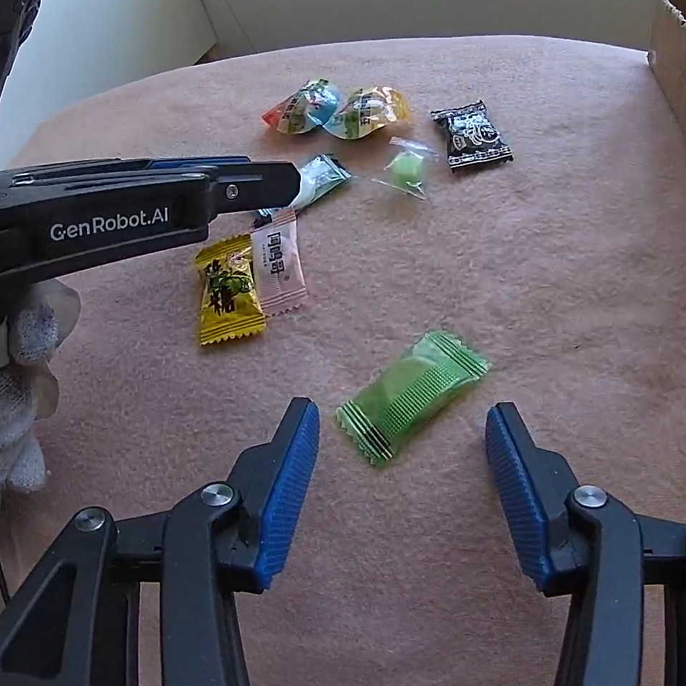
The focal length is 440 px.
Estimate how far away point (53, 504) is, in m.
0.13
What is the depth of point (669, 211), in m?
0.16
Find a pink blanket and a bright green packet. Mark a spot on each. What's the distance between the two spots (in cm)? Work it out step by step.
Pink blanket: pixel (401, 647), depth: about 9.3 cm
Bright green packet: pixel (429, 376), depth: about 13.3 cm
Gap across the image: about 7.2 cm
Depth gap = 13.3 - 9.3 = 4.0 cm
Straight-line distance = sqrt(gap across the image^2 + depth gap^2) = sqrt(7.2^2 + 4.0^2) = 8.2 cm
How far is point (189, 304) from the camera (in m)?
0.17
